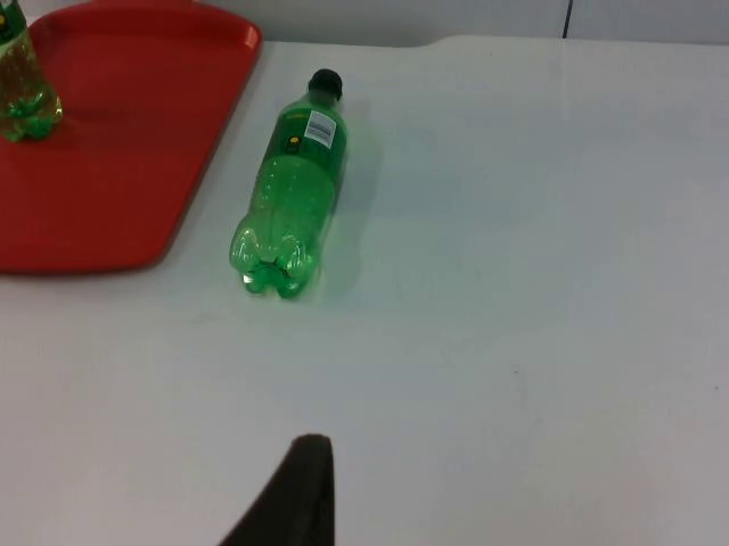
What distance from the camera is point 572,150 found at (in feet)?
1.99

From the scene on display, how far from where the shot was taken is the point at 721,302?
49.3 centimetres

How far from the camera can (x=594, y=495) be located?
15.96 inches

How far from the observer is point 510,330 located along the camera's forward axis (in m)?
0.48

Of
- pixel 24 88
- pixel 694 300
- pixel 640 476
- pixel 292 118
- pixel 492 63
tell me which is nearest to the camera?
pixel 640 476

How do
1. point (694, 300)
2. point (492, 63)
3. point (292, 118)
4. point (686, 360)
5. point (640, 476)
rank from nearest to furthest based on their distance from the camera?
point (640, 476) → point (686, 360) → point (694, 300) → point (292, 118) → point (492, 63)

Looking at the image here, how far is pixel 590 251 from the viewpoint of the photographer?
52.8 centimetres

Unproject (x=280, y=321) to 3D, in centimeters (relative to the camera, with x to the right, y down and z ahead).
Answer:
(-5.9, 2.0, 49.6)

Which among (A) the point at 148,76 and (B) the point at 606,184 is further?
(A) the point at 148,76

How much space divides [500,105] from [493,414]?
0.33 m

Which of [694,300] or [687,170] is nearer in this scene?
[694,300]

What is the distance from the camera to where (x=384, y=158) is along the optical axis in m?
0.61

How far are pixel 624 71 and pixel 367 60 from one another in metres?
0.25

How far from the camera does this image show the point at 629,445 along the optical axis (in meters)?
0.42

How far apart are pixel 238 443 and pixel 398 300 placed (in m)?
0.15

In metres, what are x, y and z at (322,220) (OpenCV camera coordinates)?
(-0.030, -0.055, 0.522)

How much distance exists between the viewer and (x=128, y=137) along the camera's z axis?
637 mm

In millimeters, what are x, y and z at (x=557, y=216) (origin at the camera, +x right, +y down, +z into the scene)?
(155, -61, 554)

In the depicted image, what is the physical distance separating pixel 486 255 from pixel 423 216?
0.210ft

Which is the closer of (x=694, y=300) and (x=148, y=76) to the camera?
(x=694, y=300)

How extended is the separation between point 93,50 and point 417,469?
1.879ft

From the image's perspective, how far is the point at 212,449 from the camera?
0.43 metres

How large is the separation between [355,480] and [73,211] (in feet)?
1.10
